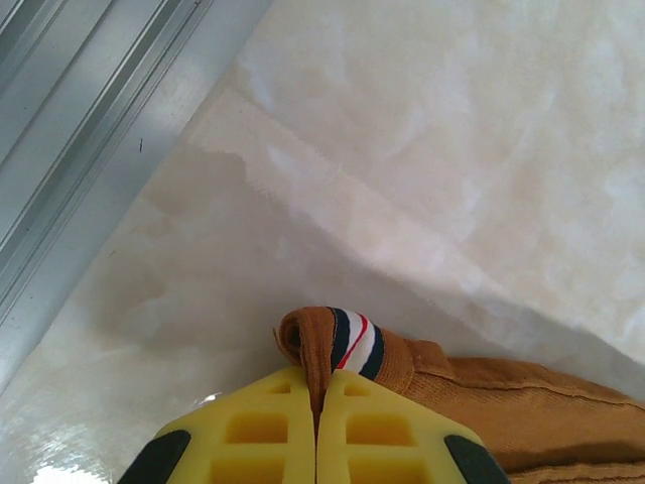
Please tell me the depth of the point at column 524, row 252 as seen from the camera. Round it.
13 centimetres

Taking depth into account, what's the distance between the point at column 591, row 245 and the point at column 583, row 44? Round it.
7 centimetres

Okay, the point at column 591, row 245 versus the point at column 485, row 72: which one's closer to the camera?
the point at column 485, row 72

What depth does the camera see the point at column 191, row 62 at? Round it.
10 centimetres

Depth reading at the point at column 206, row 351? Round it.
10 centimetres

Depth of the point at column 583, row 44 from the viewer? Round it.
13 centimetres

